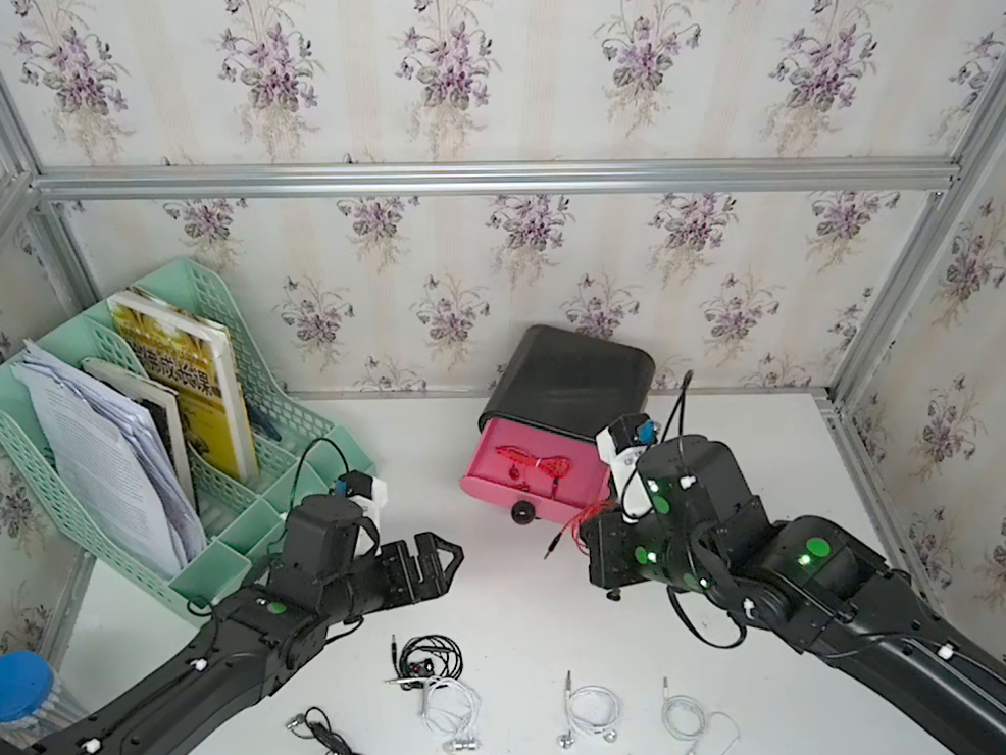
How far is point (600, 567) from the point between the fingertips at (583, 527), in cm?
11.2
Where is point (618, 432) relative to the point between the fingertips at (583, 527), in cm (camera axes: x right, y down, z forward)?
1.5, -9.2, -10.0
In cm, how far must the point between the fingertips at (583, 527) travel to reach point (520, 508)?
17.3
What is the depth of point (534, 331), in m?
1.074
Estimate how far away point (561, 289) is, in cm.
112.8
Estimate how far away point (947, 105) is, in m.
0.921
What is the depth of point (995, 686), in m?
0.441
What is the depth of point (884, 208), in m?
1.026
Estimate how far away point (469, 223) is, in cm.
105.0
